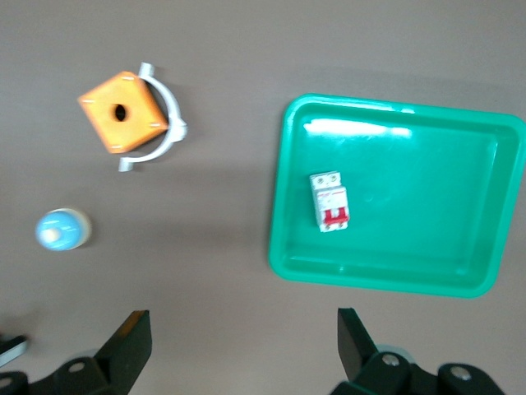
How far are the tips of the gripper jaws from the white breaker?
a: 45.6 centimeters b: 26.7 centimeters
-> b
how far in front of the tool tip is the green tray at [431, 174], along the approach
a: 42.7 centimeters b: 60.8 centimeters c: 30.0 centimeters d: 86.5 centimeters
-> c
so is the green tray left of the tool tip or what
a: No b: Yes
-> a
In the gripper's frame of reference, is the green tray up or down from the jaws' axis, and how much?
a: down by 6.0 centimeters b: up by 6.0 centimeters
-> b
